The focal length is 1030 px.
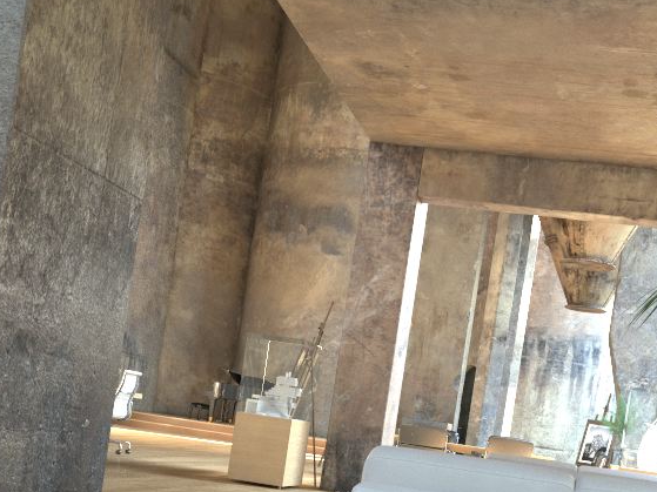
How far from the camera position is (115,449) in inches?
528

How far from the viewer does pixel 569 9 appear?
758 centimetres

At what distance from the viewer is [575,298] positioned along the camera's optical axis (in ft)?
65.2

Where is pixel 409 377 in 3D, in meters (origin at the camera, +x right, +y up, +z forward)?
(1.42, -2.29, 18.10)

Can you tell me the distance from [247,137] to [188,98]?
6.20 feet

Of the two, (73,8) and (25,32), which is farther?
(73,8)

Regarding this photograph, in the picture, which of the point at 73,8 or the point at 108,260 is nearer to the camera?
the point at 73,8

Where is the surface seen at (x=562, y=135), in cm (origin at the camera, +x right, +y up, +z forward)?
(229, 106, 1035)

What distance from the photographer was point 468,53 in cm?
871

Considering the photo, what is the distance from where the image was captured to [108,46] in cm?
455

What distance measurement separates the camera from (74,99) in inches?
170

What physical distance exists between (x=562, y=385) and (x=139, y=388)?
1021 centimetres

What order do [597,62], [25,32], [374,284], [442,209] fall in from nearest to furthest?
1. [25,32]
2. [597,62]
3. [374,284]
4. [442,209]

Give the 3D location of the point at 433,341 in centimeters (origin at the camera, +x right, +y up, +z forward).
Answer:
(183, -165, 1813)

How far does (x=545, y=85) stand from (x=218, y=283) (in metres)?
18.9

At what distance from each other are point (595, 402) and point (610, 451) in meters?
6.29

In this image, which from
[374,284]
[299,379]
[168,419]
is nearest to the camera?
[374,284]

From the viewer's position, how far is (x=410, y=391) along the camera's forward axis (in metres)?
18.0

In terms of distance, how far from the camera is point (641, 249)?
17.1 m

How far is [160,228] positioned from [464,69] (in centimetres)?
1769

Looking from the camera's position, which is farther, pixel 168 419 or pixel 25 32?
pixel 168 419

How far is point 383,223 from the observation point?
1151cm

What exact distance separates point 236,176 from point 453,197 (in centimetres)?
1688
